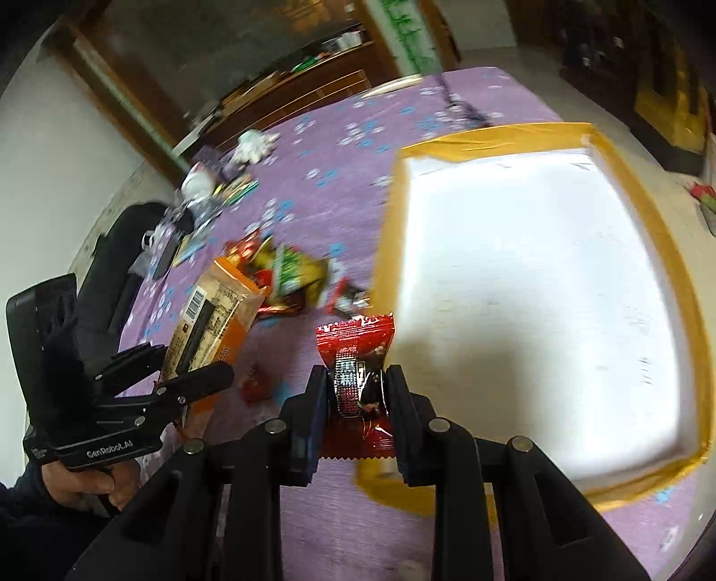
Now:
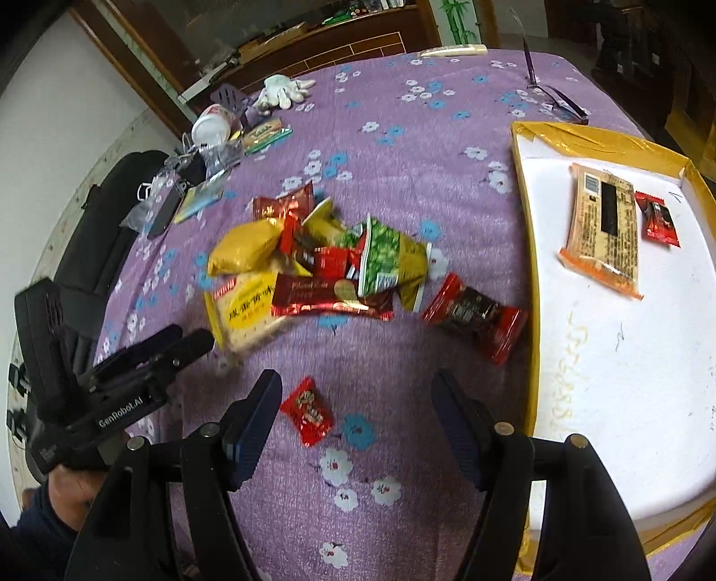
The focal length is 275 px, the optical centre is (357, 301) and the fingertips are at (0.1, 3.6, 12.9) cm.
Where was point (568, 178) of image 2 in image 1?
[456, 182]
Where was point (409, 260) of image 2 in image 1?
[306, 270]
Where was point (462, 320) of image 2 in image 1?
[343, 309]
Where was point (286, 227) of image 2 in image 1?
[241, 261]
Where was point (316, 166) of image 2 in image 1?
[270, 212]
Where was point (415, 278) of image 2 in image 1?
[311, 282]
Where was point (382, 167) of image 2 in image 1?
[315, 206]
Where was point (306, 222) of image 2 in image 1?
[255, 256]
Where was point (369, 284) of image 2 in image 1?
[280, 290]
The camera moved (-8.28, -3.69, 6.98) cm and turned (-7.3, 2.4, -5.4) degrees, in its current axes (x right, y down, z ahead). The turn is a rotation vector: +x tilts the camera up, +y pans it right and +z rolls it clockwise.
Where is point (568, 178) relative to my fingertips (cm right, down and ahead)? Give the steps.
In image 1: (456, 182)
Lens distortion: too large to triangulate
Depth: about 17.5 cm
Right of the camera: about 19.1 cm
Down from the camera: about -11.1 cm
From the fingertips = (right, down, depth) - fingertips = (19.1, -11.1, 17.5) - (0.1, 3.6, 12.9) = (19.0, -14.7, 4.6) cm
Between the fingers? no
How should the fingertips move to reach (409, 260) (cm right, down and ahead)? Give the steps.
In image 1: (306, 270)
Lens distortion: small
With the camera's turn undone = (306, 270) rotated by (7.3, -2.4, 5.4) degrees = (298, 228)
Disparity in x = 298 - 409 = -111 px
Pixels from centre = 298 - 357 = -59 px
Depth = (focal length * move right - pixels from centre * move ahead) / disparity = (275 * (-8.28) - (-59) * 6.98) / (-111) = (-2277 - (-411.82)) / (-111) = -1865.18 / (-111) = 16.8 cm
Right of the camera = (x - centre x) * depth / focal length = (409 - 357) * 16.8 / 275 = 3.2 cm
Down from the camera = (y - centre y) * depth / focal length = (260 - 301) * 16.8 / 275 = -2.5 cm
From the fingertips = (right, down, depth) - fingertips = (3.2, -2.5, 16.8) - (0.1, 3.6, 12.9) = (3.1, -6.1, 3.9) cm
Between the fingers? no
